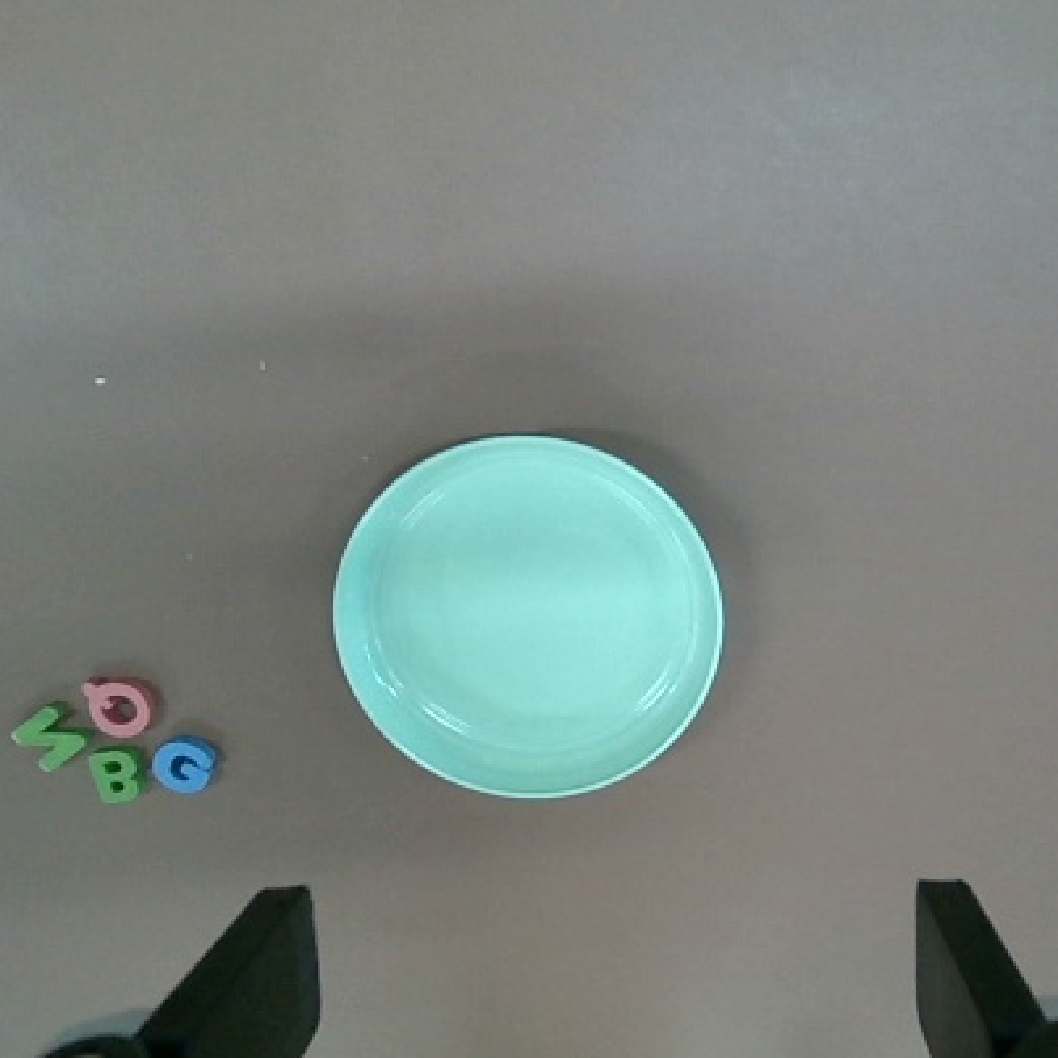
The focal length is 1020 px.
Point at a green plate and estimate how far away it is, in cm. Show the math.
Location: (529, 605)
Edge pixels: (334, 616), (723, 616)
Span in the image = 723 - 334 = 389 px
Actual span ≈ 19.7 cm
Depth = focal length × actual span / span in the image = 1020 × 19.7 / 389 = 51.7 cm
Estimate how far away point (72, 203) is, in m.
0.482
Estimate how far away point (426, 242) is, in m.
0.491
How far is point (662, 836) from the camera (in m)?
0.583
